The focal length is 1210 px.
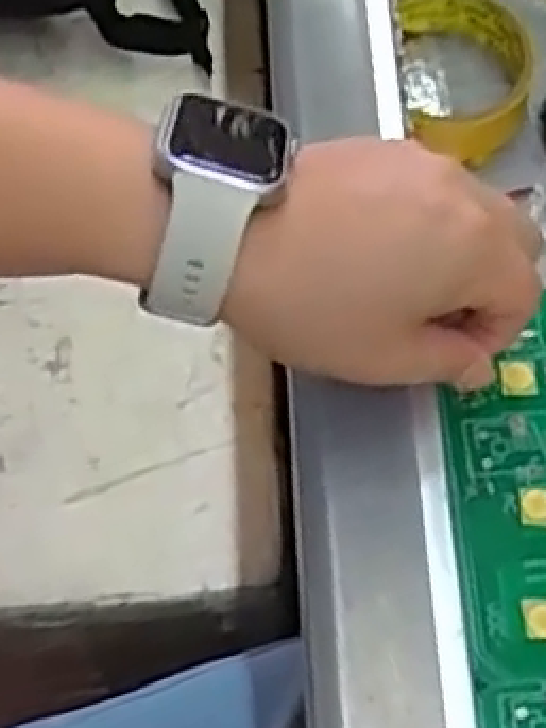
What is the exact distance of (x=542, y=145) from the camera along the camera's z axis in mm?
567

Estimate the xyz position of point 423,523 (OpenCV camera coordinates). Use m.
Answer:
(0.048, 0.050, 0.382)

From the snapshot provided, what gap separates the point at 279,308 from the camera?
343 millimetres

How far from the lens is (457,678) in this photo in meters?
0.365

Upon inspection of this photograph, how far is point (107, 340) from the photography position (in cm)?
67.9

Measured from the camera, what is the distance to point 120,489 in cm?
63.7

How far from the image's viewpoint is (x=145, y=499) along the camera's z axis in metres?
0.634

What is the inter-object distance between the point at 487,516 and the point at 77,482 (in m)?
0.298

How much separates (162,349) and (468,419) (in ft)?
0.965

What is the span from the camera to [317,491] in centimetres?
39.0

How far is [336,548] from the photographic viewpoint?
38.1 cm

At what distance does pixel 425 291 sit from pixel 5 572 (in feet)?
1.139

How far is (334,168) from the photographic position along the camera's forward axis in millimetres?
352

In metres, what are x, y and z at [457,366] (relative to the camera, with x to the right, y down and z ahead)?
(0.059, 0.001, 0.384)

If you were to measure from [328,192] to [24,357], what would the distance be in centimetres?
36.5

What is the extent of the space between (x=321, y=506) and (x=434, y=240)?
3.79 inches

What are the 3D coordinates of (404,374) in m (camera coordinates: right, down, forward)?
(0.040, 0.003, 0.368)

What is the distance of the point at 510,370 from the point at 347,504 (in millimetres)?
79
